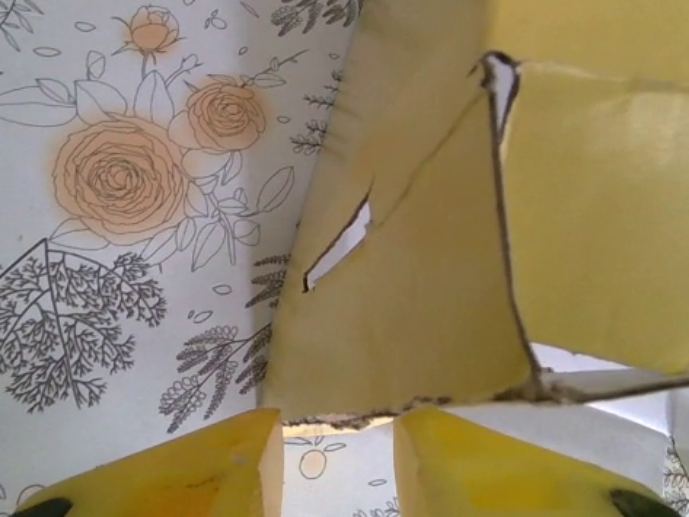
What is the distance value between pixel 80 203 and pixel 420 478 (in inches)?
5.31

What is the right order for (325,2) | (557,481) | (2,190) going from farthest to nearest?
(325,2), (2,190), (557,481)

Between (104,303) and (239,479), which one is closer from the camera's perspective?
(239,479)

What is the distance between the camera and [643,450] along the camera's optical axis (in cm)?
21.8

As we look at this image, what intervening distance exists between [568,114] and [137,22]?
6.80 inches

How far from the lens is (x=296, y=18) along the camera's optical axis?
21.4cm

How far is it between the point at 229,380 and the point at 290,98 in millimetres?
101

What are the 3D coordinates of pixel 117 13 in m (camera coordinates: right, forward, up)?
(-0.078, 0.186, 0.083)

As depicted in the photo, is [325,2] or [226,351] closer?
[226,351]

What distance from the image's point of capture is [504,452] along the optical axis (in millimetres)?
75

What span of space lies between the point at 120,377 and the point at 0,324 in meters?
0.034

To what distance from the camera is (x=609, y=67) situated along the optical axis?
0.192ft

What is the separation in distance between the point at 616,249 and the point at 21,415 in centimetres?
14.6

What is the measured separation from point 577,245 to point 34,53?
176 millimetres

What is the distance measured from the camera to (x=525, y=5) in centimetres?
6.1

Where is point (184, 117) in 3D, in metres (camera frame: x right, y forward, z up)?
(-0.053, 0.185, 0.047)

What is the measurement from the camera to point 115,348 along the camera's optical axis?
0.158 meters

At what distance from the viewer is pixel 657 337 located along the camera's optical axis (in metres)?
0.062

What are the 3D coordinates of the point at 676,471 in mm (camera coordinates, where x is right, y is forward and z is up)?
(126, 221, -80)

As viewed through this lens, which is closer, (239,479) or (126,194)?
(239,479)

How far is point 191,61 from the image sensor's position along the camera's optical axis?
0.192 meters

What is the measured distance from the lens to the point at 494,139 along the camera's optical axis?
0.060 metres

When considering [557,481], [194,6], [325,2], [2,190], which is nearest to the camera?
[557,481]
